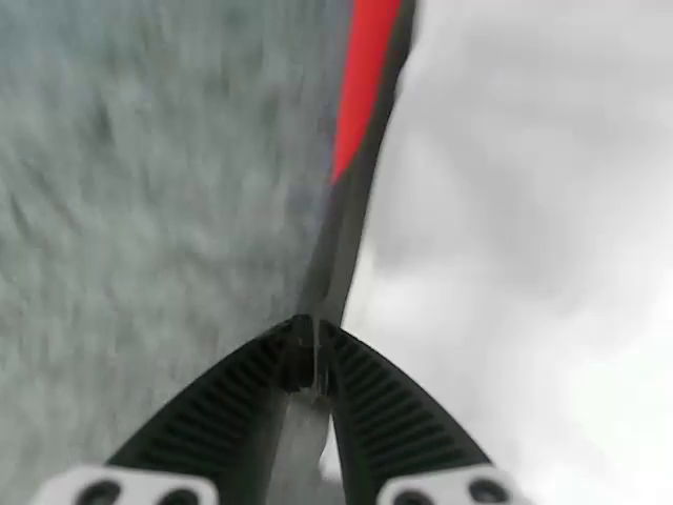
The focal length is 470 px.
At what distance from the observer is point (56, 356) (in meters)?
0.21

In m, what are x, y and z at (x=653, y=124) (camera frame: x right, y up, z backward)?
(0.107, 0.045, -0.165)

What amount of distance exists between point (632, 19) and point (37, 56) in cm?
20.4

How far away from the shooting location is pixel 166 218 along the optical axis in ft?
0.62

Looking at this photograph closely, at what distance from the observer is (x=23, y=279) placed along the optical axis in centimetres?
20.0

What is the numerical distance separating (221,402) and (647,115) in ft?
0.54

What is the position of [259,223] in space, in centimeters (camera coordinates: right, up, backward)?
(-3.5, 1.2, -19.0)

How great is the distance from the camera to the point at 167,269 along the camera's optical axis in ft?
0.65

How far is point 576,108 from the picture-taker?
0.542ft

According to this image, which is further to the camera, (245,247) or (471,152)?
(245,247)

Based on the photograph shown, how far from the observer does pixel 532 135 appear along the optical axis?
0.548 feet

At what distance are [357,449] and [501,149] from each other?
120mm

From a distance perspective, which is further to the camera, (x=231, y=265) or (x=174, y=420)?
(x=231, y=265)

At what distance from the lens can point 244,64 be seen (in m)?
0.17

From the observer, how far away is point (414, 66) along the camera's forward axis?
0.16 m

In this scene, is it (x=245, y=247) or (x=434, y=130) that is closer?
(x=434, y=130)

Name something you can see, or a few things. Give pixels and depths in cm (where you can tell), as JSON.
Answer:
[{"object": "red shirt", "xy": [367, 85], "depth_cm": 16.1}, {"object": "white shirt", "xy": [526, 210]}, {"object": "dark shirt", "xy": [352, 225]}]

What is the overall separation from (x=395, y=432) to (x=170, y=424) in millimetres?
42
